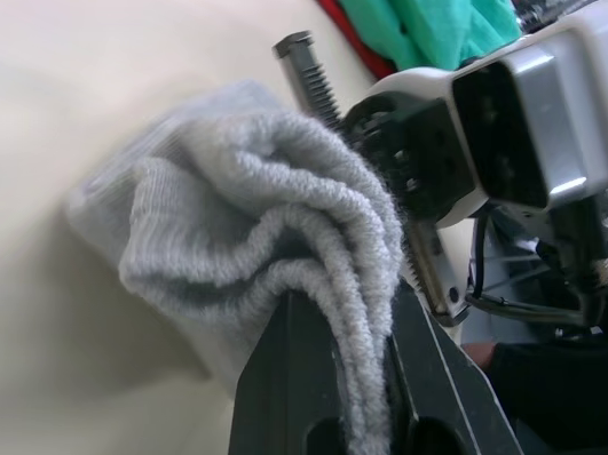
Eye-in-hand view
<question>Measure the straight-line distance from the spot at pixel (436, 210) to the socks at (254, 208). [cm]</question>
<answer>Straight line: 8.8 cm.</answer>
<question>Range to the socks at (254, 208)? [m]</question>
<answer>Looks like 0.078 m.</answer>
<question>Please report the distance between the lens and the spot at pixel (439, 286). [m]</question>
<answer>0.154 m or so.</answer>
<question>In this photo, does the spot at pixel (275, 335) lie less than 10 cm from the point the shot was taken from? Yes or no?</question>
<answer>yes</answer>
